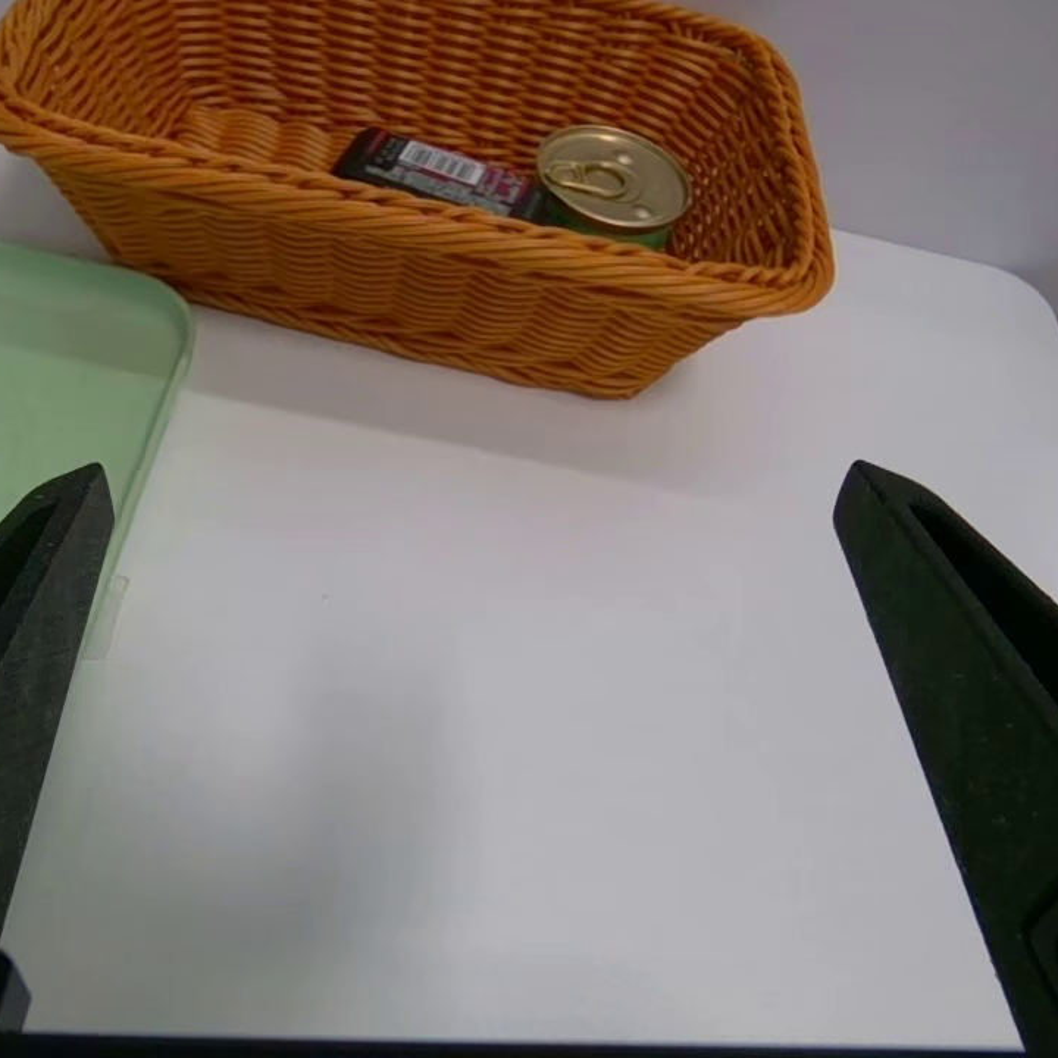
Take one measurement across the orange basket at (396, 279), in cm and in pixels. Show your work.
Actual span ≈ 26.7 cm
Edge pixels: (66, 199), (823, 199)
Apparent span = 823 - 66 = 757 px
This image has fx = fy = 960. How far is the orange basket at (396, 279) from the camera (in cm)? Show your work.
Distance from the camera = focal length * actual span / apparent span = 960 * 26.7 / 757 = 33.9 cm
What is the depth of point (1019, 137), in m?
0.45
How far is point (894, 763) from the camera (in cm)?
31.1
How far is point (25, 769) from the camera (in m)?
0.09
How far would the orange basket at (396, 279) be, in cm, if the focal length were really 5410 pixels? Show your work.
Distance from the camera = focal length * actual span / apparent span = 5410 * 26.7 / 757 = 190.8 cm
